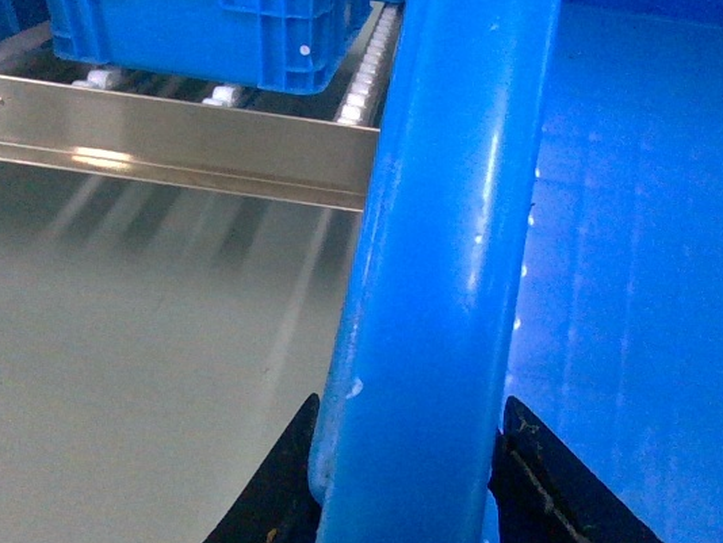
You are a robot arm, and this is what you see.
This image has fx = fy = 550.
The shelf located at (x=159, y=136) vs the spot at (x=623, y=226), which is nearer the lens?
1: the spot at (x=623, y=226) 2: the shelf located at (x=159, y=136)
1
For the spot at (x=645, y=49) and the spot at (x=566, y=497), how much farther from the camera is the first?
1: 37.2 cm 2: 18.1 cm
2
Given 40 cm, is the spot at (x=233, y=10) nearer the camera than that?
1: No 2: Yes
1
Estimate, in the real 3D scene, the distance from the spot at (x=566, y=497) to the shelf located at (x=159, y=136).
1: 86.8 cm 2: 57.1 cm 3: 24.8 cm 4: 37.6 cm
2
